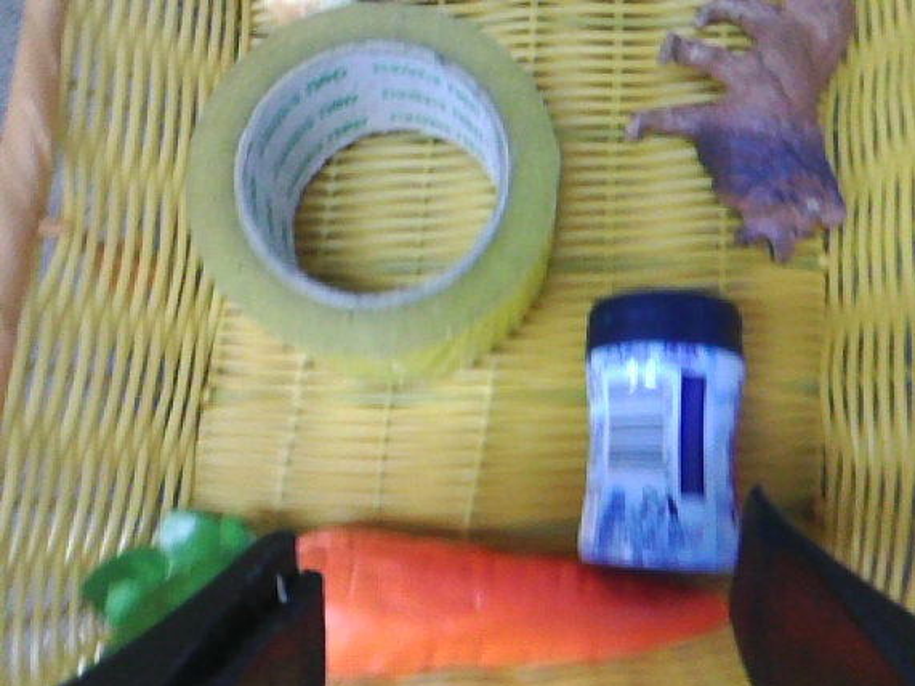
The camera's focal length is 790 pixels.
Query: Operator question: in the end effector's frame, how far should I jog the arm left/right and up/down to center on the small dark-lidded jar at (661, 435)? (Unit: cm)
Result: Right: 4.0 cm, down: 2.6 cm
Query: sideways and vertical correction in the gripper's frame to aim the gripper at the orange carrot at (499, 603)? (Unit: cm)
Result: Left: 0.6 cm, down: 7.3 cm
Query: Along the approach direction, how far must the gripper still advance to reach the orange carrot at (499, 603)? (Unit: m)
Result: 0.091 m
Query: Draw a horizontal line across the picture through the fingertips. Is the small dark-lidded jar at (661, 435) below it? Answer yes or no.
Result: No
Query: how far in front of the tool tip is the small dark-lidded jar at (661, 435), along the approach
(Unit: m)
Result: 0.106 m
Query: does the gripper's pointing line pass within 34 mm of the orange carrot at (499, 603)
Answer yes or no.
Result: No
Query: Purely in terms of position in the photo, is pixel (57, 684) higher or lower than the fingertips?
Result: Lower
